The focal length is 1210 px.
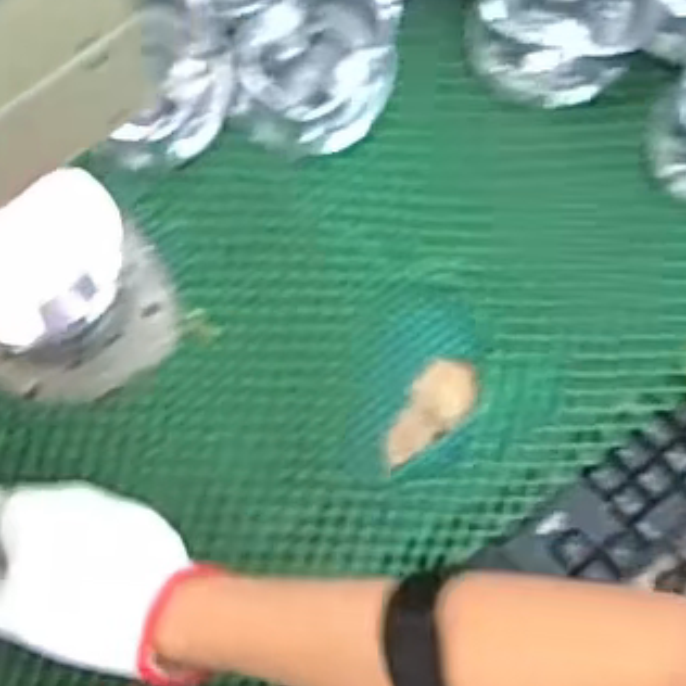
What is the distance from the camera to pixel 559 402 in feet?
2.090

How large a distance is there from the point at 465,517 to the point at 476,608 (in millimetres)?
220

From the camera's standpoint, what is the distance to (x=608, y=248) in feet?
2.122

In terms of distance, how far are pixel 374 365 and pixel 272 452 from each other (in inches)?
2.67

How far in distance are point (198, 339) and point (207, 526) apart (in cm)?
9.6

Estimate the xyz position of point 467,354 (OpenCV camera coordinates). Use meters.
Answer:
(0.062, 0.007, 0.626)

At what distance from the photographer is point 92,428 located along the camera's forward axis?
23.93 inches

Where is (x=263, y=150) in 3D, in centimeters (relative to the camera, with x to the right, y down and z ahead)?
(-4.2, -10.0, 64.0)

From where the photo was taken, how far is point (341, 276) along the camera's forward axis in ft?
2.044

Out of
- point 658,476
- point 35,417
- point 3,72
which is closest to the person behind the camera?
point 3,72

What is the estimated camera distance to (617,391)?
2.134 feet

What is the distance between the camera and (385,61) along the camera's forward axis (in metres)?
0.628

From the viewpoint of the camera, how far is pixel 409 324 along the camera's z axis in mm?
624

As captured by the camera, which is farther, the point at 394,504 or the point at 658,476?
the point at 658,476

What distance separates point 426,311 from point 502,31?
0.477 feet

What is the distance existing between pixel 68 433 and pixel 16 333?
0.083 metres

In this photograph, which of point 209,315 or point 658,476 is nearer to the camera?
point 209,315

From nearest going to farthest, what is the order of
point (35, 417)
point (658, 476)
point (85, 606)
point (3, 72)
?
point (3, 72)
point (85, 606)
point (35, 417)
point (658, 476)

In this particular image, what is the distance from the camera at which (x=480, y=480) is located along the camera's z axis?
2.047 feet

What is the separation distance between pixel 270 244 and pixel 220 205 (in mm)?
35

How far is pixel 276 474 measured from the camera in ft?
1.974

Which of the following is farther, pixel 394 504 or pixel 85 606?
pixel 394 504

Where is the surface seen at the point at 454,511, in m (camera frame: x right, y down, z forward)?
(0.056, 0.086, 0.620)
